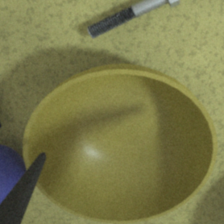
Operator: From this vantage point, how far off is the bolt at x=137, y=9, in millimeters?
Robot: Somewhere near 156 mm.
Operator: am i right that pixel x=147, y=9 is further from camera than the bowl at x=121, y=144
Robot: no
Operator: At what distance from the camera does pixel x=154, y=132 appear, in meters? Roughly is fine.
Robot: I'd say 0.22 m.
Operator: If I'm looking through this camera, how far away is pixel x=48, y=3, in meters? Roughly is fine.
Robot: Depth: 0.17 m.
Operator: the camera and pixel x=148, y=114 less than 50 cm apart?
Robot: yes
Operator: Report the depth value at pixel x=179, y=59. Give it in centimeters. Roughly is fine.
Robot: The camera is 19 cm from pixel x=179, y=59.
